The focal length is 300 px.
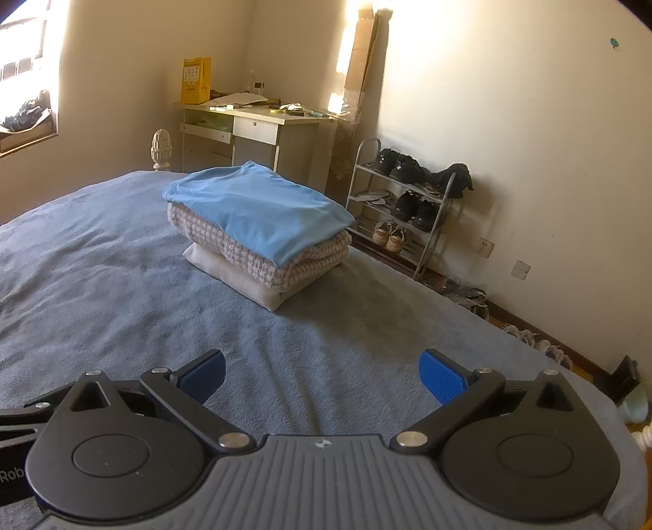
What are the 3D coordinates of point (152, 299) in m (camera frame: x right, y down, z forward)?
(-0.266, 0.030, 0.412)

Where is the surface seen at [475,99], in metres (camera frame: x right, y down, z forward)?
(0.682, -0.820, 1.077)

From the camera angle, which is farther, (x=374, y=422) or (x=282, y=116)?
(x=282, y=116)

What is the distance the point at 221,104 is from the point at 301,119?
465 millimetres

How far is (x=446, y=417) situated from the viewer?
65 millimetres

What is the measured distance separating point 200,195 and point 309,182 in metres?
1.218

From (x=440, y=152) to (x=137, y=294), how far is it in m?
1.357

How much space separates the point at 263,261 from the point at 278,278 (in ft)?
0.094

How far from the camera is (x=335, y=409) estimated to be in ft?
1.090

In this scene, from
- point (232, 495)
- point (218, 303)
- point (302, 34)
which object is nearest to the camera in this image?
point (232, 495)

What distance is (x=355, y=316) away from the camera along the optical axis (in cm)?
47.8

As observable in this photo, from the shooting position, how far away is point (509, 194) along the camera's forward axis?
1.198 m

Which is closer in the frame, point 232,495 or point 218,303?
point 232,495

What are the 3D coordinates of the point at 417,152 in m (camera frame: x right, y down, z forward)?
(0.445, -0.618, 1.329)

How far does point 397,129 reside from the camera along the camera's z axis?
1.326 meters

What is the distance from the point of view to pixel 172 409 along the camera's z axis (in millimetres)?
66

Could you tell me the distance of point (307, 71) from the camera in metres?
1.421

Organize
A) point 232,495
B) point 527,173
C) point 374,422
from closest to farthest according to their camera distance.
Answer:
1. point 232,495
2. point 374,422
3. point 527,173

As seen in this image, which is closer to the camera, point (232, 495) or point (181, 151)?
point (232, 495)

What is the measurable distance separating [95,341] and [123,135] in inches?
57.89

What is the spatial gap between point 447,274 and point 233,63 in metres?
1.843

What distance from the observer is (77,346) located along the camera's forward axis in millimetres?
342

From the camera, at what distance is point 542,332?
4.495ft
